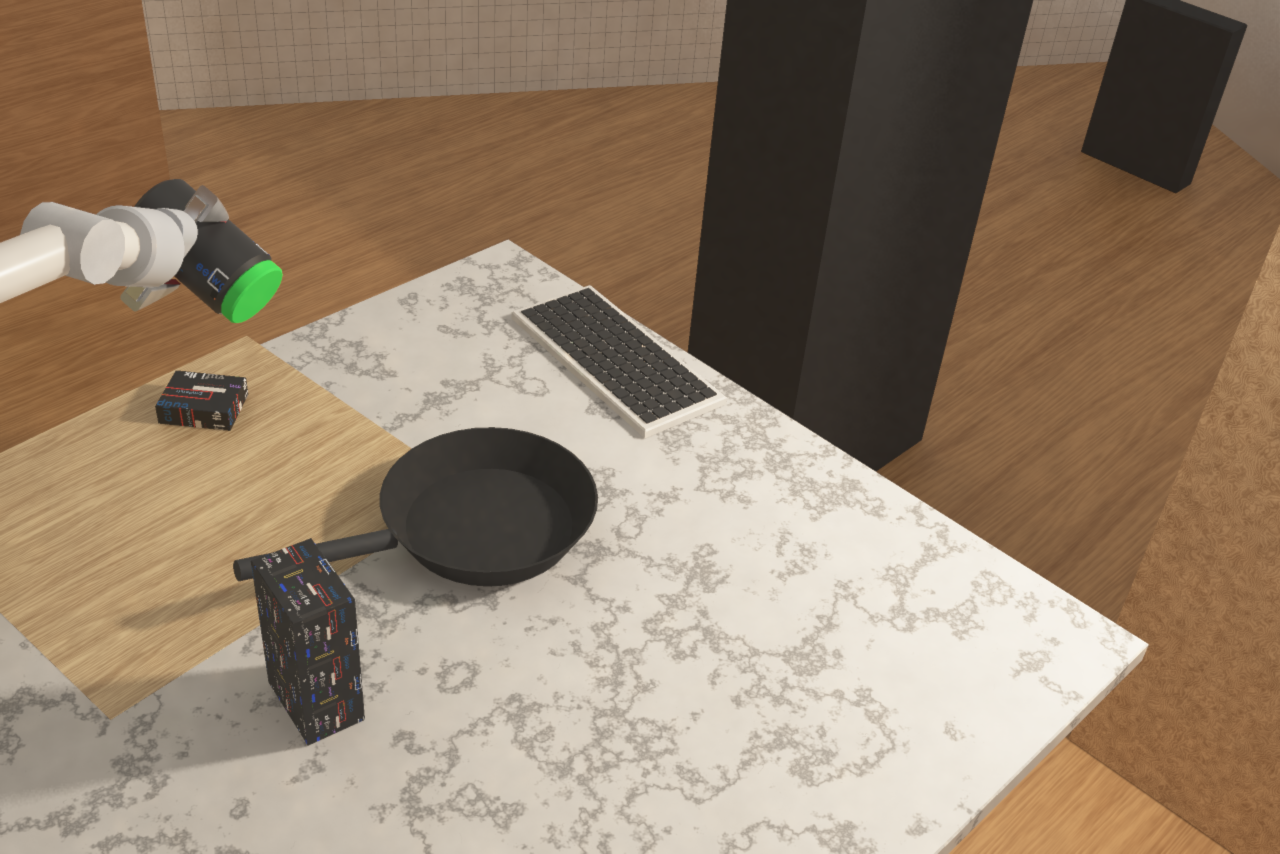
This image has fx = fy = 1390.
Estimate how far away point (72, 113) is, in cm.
327.5
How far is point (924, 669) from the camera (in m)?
1.441
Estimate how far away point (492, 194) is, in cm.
376.0
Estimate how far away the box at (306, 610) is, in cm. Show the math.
Actual size ≈ 19.0 cm
Endpoints: (297, 543), (325, 737)
Size in the image = √((325 - 297)² + (737 - 543)²) = 196 px
Distance = focal length × actual size / size in the image = 1390 × 19.0 / 196 = 134.7 cm
